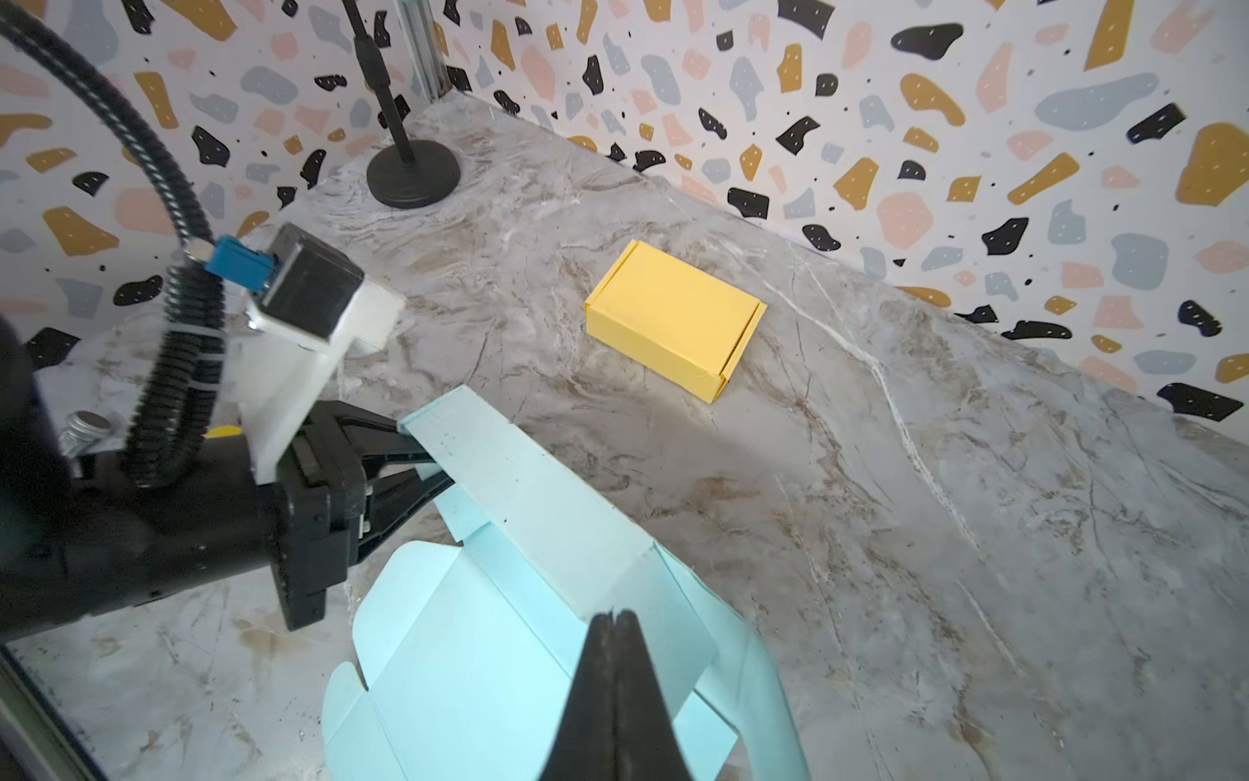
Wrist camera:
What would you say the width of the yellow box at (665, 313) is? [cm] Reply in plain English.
I'd estimate 11.0 centimeters.
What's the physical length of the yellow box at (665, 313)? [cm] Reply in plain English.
I'd put the yellow box at (665, 313) at 15.5 centimeters.
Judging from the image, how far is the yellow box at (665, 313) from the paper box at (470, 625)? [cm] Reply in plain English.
Close to 29.2 centimeters.
